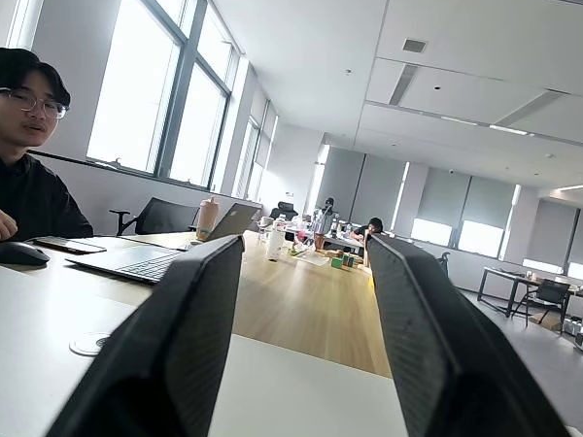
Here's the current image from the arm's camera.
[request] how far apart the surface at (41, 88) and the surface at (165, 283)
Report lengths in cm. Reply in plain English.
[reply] The Euclidean distance from the surface at (41, 88) to the surface at (165, 283) measures 107.4 cm.
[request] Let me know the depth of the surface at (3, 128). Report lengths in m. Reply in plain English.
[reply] The camera is separated from the surface at (3, 128) by 0.806 m.
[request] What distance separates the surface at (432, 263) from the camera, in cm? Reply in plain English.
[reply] In camera coordinates, the surface at (432, 263) has a depth of 6.9 cm.
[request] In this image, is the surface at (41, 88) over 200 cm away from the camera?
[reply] Nope
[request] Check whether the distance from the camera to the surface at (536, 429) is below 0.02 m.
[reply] Nope
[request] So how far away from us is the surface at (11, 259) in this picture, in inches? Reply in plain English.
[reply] From the viewpoint of this photo, the surface at (11, 259) is 22.6 in away.
